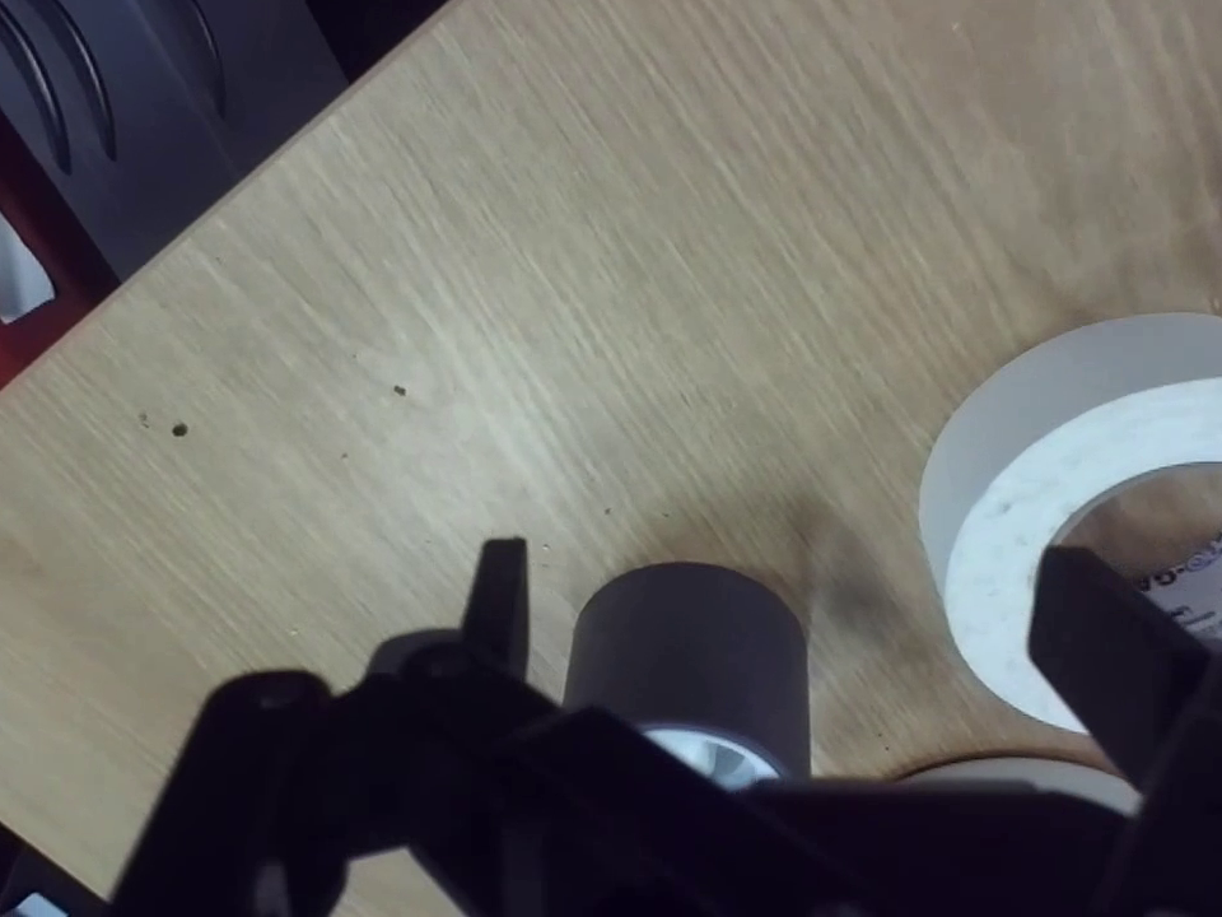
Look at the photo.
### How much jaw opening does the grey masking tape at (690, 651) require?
Something like 92mm.

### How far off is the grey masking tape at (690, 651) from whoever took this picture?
The grey masking tape at (690, 651) sits about 332mm away.

